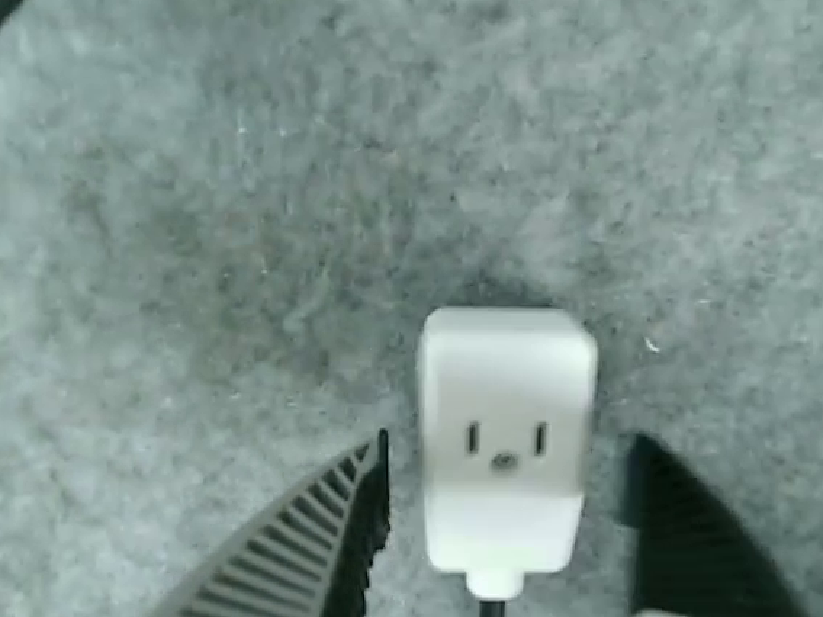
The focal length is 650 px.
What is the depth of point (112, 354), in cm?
14.2
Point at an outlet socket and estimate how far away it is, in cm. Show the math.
Position in the image: (507, 427)
Edges: (424, 496), (582, 496)
Size in pixels = 582 - 424 = 158 px
True size: about 2.7 cm
Depth = focal length * true size / size in pixels = 650 * 2.7 / 158 = 11.1 cm
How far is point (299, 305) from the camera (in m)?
0.135
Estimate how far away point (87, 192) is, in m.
0.132
